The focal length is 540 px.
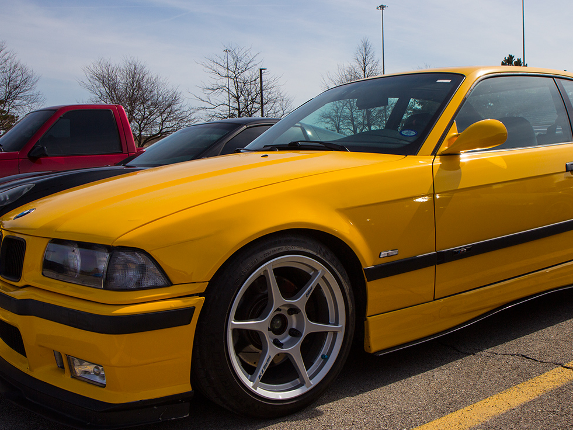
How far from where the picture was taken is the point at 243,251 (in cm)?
202

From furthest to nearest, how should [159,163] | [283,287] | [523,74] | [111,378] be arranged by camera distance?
[159,163] > [523,74] > [283,287] > [111,378]

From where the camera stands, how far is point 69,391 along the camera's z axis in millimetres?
1950

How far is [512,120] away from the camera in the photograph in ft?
9.63

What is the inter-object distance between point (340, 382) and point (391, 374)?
0.25 metres

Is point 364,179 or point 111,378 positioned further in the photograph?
point 364,179

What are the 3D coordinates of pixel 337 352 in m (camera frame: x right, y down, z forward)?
(0.21, 0.57, 2.25)

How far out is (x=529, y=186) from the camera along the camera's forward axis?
2.73 meters

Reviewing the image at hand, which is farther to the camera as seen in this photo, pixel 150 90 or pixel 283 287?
pixel 150 90

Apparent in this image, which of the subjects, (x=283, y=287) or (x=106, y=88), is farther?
(x=106, y=88)

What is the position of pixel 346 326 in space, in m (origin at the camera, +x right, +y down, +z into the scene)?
(0.25, 0.47, 2.26)

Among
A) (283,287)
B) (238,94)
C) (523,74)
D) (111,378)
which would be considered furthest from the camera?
(238,94)

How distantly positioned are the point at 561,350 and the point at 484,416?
860mm

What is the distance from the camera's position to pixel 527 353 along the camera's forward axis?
264 centimetres

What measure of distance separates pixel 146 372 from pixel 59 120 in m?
5.36

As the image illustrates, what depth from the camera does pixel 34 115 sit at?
6747mm

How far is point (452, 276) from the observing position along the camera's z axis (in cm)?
251

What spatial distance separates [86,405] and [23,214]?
93 cm

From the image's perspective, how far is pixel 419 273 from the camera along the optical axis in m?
2.40

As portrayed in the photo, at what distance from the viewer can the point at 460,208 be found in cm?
249

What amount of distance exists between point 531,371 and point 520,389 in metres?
0.22

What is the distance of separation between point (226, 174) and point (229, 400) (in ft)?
3.01

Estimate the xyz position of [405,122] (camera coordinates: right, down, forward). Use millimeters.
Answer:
(612, -475, 2730)
